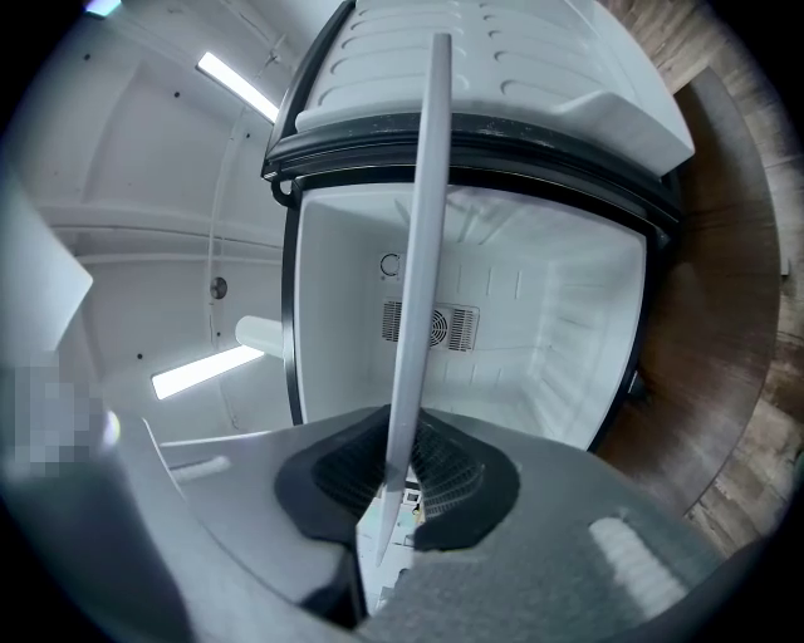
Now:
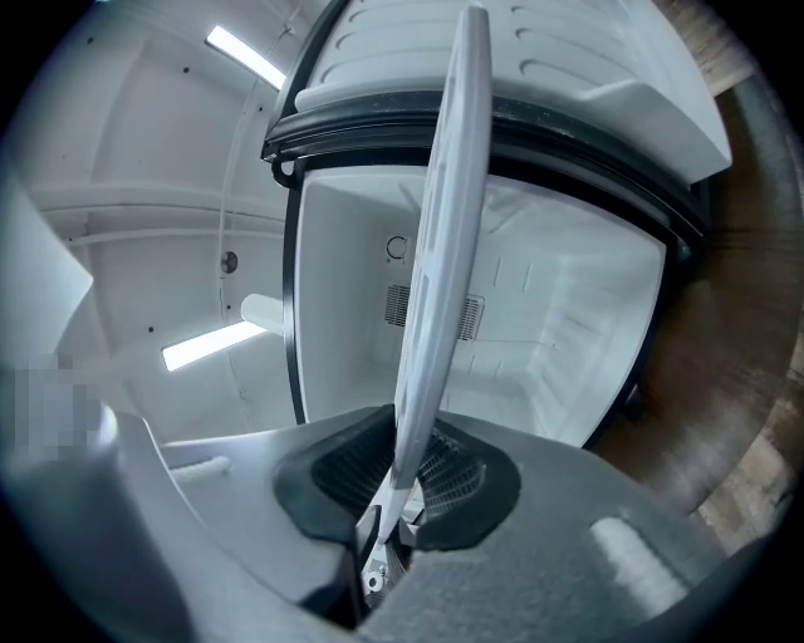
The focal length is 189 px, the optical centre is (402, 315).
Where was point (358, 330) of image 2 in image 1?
[356, 349]
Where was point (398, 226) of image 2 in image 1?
[392, 243]
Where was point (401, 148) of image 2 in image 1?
[395, 167]
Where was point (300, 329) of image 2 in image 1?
[301, 348]
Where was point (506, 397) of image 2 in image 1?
[510, 404]
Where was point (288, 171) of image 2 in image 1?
[286, 190]
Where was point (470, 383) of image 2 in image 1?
[472, 392]
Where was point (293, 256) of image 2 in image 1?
[292, 274]
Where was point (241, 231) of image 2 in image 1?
[230, 257]
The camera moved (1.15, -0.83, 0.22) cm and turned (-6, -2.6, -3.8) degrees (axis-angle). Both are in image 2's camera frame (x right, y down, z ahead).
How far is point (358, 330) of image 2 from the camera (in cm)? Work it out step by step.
In image 1: (356, 349)
Lens distortion: small
With the camera's turn undone = (356, 349) rotated by (6, 2.6, 3.8) degrees = (364, 326)
Shift in x = 364 − 358 = 6 px, too small to triangulate
Depth by eye ≈ 37.3 cm
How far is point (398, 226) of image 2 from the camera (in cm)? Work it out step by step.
In image 1: (392, 243)
Lens distortion: small
With the camera's turn undone = (392, 243) rotated by (6, 2.6, 3.8) degrees = (406, 219)
Shift in x = 406 − 398 = 8 px, too small to triangulate
Depth by eye ≈ 34.3 cm
